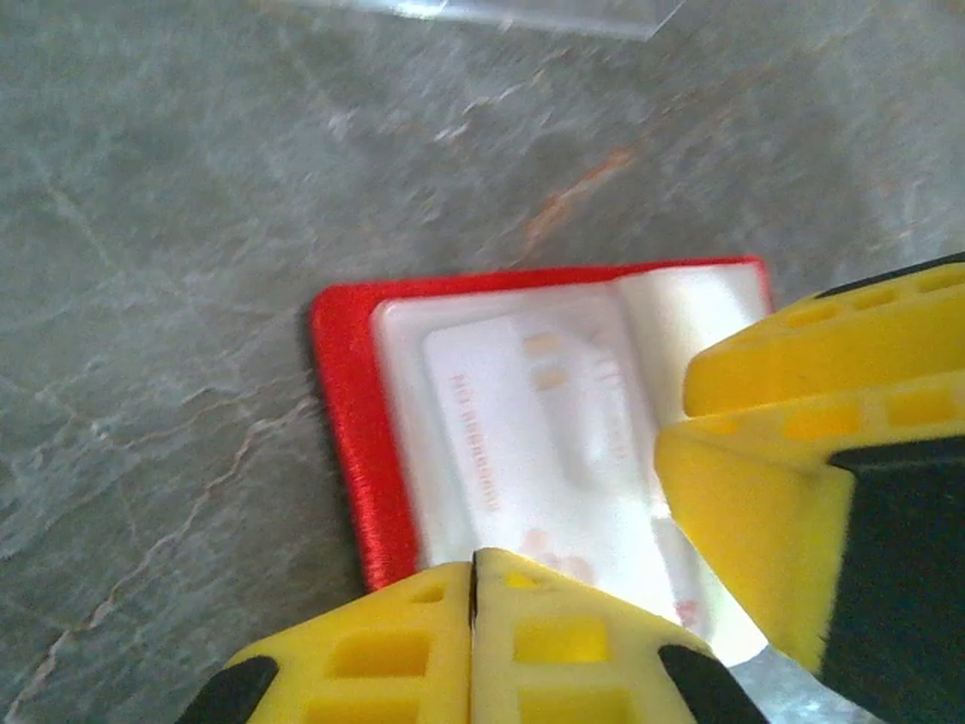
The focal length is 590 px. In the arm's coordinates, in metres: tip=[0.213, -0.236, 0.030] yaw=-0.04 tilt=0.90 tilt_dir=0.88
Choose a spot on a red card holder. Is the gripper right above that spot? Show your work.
Red card holder: at (344, 408)
Spot straight below the gripper: (413, 570)
Gap right in the picture ~ -0.016 m
Gap up in the picture ~ 0.028 m
Picture right, in the arm's axes = (cos(yaw), sin(yaw)) = (cos(-0.04), sin(-0.04)) = (0.999, -0.040)
Picture up, in the arm's axes = (-sin(yaw), cos(yaw)) = (0.040, 0.999)
Move = gap right * picture right + gap up * picture up = -0.016 * (0.999, -0.040) + 0.028 * (0.040, 0.999) = (-0.015, 0.029) m
Goal = tip + move = (0.213, -0.236) + (-0.015, 0.029) = (0.198, -0.207) m
Length of the move = sqrt((-0.015)**2 + 0.029**2) = 0.033 m
Lined up (within 0.02 m)? 0.033 >= 0.02, so no
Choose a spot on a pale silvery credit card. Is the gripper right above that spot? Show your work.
Pale silvery credit card: at (505, 438)
Spot straight below the gripper: (413, 570)
Gap right in the picture ~ 0.015 m
Gap up in the picture ~ 0.025 m
Picture right, in the arm's axes = (cos(yaw), sin(yaw)) = (cos(-0.04), sin(-0.04)) = (0.999, -0.040)
Picture up, in the arm's axes = (-sin(yaw), cos(yaw)) = (0.040, 0.999)
Move = gap right * picture right + gap up * picture up = 0.015 * (0.999, -0.040) + 0.025 * (0.040, 0.999) = (0.016, 0.024) m
Goal = tip + move = (0.213, -0.236) + (0.016, 0.024) = (0.229, -0.212) m
Length of the move = sqrt(0.016**2 + 0.024**2) = 0.029 m
Lined up (within 0.02 m)? 0.029 >= 0.02, so no
